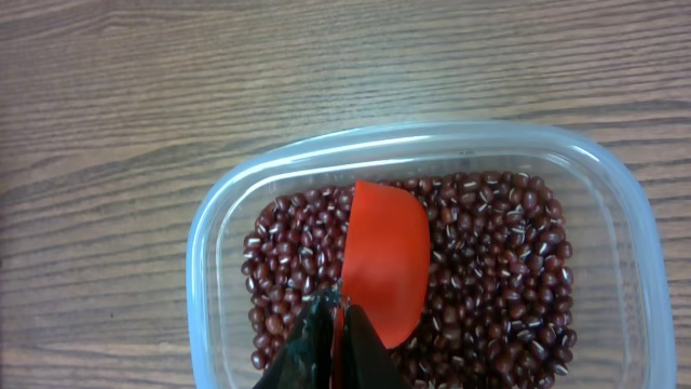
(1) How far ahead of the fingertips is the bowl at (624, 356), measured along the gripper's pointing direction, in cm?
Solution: 5.2
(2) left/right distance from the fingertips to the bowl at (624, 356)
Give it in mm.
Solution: right: 138
